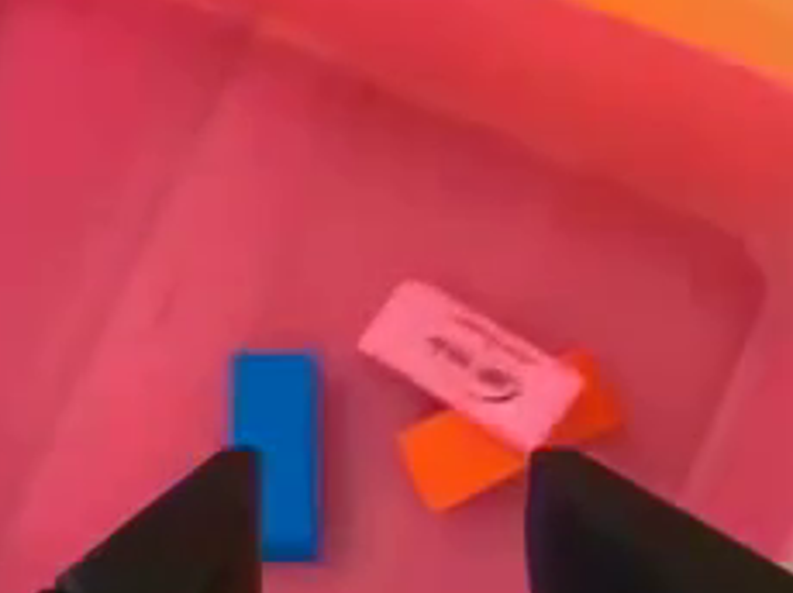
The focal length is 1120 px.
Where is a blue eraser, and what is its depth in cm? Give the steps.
Pixel: (277, 374)
Edges: (275, 353), (275, 560)
Apparent span = 560 - 353 = 207 px
Real span ≈ 4.8 cm
Depth = focal length × real span / apparent span = 1120 × 4.8 / 207 = 26.0 cm
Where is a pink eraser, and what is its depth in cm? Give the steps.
Pixel: (477, 367)
Edges: (385, 311), (559, 417)
Apparent span = √((559 - 385)² + (417 - 311)²) = 204 px
Real span ≈ 4.7 cm
Depth = focal length × real span / apparent span = 1120 × 4.7 / 204 = 25.8 cm
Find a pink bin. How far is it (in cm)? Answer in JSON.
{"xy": [63, 122], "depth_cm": 29.2}
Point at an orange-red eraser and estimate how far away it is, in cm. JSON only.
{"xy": [460, 460], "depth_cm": 25.6}
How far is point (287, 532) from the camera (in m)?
0.259
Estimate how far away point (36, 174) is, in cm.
29.1
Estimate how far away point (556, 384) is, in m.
0.247
